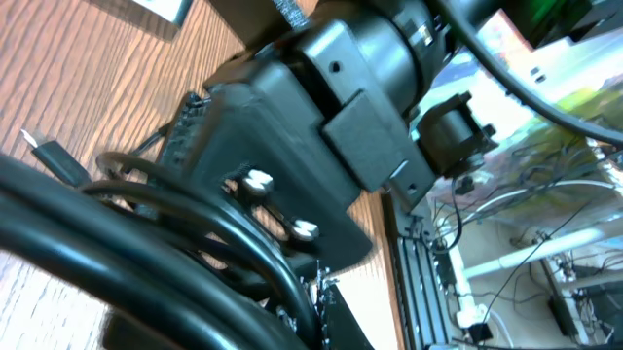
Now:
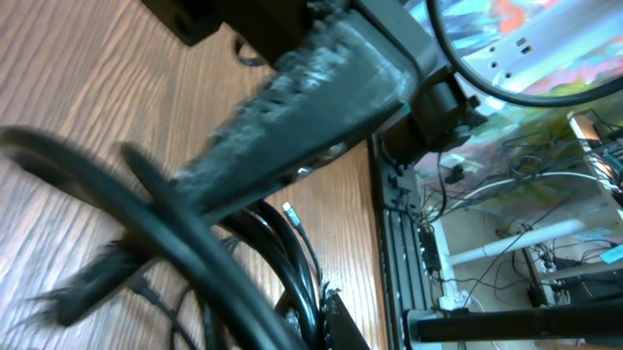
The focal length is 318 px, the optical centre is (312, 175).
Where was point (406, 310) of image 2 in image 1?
[427, 345]
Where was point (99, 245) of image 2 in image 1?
hidden
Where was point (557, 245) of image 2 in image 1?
[575, 253]
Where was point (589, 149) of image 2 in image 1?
[603, 156]
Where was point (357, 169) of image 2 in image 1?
[368, 199]
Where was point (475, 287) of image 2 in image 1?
[493, 301]
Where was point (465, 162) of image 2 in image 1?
[475, 174]
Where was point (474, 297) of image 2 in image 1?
[493, 311]
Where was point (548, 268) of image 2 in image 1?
[568, 277]
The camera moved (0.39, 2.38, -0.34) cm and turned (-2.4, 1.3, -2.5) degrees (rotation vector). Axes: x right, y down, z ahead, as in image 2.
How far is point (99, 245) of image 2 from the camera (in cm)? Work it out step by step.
Same point in image 1: hidden, so can't triangulate
Depth ≈ 26.8 cm
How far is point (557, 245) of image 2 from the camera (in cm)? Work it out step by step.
Same point in image 1: (575, 253)
Lens distortion: small
With the camera's turn undone = (575, 253) rotated by (2.4, -1.3, 2.5) degrees = (557, 249)
Disparity in y = 249 - 245 = 4 px, too small to triangulate
Depth ≈ 209.1 cm
